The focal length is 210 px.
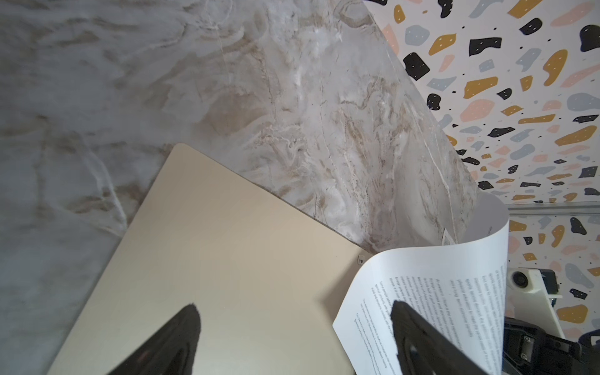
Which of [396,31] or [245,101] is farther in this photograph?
[396,31]

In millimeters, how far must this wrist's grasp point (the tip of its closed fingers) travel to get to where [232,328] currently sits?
98

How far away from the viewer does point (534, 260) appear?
2.171ft

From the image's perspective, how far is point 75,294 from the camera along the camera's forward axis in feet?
0.383

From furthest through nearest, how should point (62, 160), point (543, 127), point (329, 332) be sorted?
point (543, 127) → point (329, 332) → point (62, 160)

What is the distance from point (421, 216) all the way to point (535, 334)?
191mm

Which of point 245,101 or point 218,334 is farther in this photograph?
point 245,101

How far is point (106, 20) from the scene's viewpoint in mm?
132

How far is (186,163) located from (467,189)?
0.676 m

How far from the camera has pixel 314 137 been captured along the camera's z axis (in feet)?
0.766

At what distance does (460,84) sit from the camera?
0.411 m

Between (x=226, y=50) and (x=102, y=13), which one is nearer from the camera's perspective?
(x=102, y=13)

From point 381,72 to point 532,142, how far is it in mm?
439

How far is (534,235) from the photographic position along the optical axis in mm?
677

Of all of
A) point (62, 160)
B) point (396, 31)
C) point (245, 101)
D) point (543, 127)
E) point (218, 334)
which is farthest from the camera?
point (543, 127)

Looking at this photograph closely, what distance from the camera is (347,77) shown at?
10.89 inches

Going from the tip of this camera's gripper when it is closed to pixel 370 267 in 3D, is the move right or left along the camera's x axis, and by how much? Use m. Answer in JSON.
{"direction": "right", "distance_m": 0.083}

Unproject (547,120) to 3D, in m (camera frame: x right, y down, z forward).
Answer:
(0.510, -0.147, 0.428)

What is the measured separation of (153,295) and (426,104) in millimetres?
519

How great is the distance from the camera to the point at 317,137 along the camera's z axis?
23.6cm

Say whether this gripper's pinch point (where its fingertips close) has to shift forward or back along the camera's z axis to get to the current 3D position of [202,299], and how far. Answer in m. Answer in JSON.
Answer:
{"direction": "forward", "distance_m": 0.061}

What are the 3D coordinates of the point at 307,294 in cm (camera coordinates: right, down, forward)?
(1.2, 9.2, 21.2)

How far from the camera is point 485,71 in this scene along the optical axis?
0.378 metres

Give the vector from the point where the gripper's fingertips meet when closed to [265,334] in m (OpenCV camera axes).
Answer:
(-0.026, 0.060, 0.088)

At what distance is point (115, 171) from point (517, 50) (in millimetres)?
551

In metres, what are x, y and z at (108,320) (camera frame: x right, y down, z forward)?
(-0.111, 0.068, 0.124)
